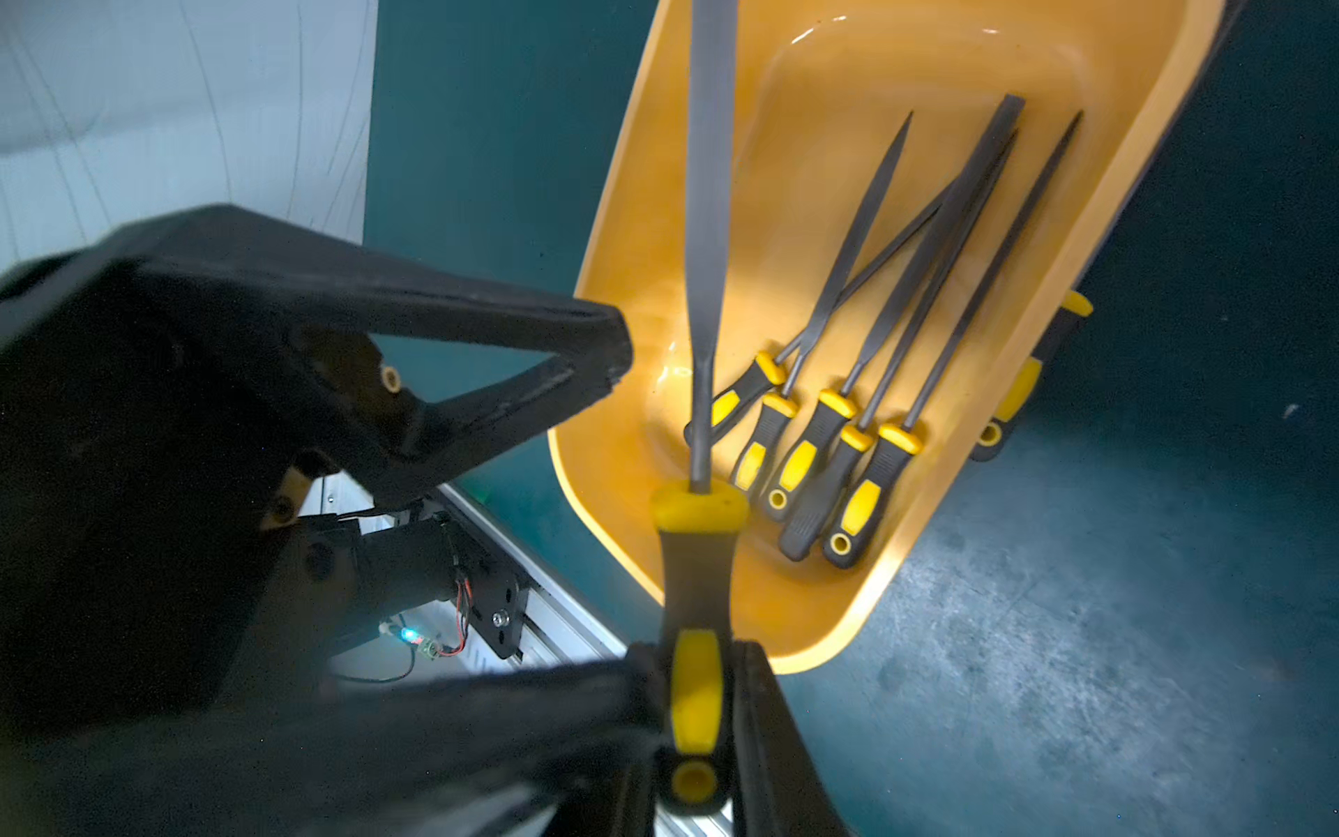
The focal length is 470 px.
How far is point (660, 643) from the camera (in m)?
0.085
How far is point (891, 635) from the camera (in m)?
0.200
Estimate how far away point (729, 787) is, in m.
0.067
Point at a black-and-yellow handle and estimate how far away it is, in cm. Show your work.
Pixel: (834, 411)
Edge pixels: (770, 517), (842, 395)
Size in the image = sqrt((842 - 770)^2 + (517 - 395)^2) = 142 px
Actual size ≈ 6.4 cm
Depth = focal length * actual size / size in the image = 470 * 6.4 / 142 = 21.2 cm
